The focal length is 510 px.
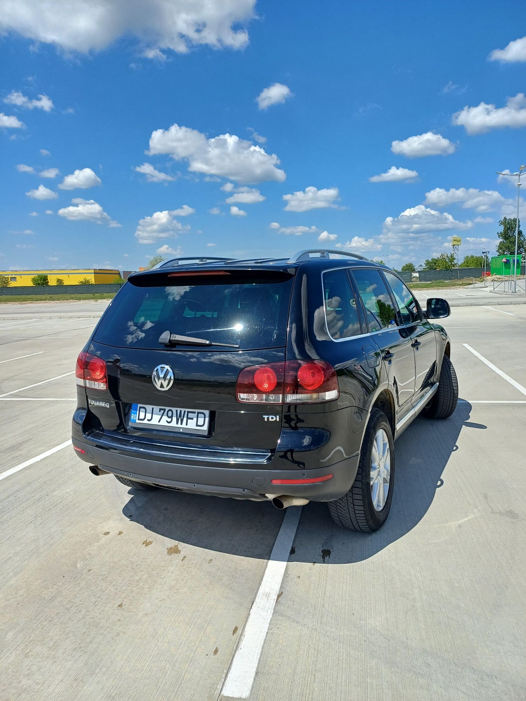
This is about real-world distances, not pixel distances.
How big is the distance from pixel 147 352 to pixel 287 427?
37.3 inches

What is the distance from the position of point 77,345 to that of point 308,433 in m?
12.4

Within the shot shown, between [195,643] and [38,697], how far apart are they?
0.65 m

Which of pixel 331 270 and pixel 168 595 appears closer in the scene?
pixel 168 595

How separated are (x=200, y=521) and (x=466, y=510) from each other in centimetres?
182

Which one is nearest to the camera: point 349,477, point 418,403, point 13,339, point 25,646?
point 25,646

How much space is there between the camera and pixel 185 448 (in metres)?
2.81

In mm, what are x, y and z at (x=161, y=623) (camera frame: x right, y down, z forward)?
(-483, 1303, 2422)

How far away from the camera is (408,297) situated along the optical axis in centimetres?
490

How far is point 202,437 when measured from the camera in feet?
9.12

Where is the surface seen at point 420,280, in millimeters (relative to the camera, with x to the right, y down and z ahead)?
(21346, -9447, 68875)

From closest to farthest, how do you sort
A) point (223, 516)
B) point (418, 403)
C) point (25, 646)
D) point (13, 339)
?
point (25, 646) → point (223, 516) → point (418, 403) → point (13, 339)

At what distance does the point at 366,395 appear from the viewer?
2.99 metres

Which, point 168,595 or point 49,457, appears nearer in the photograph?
point 168,595

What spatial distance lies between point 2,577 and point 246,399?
175cm

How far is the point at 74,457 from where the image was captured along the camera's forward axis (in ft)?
15.9

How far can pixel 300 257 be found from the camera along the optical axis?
3170mm

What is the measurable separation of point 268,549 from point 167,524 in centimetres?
77

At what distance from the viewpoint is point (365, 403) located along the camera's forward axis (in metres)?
2.97

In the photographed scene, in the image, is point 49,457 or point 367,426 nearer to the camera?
point 367,426

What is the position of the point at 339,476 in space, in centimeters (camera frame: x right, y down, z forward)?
(41, 68, 274)

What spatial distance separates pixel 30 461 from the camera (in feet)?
15.6

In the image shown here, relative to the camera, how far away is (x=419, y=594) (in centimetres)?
259
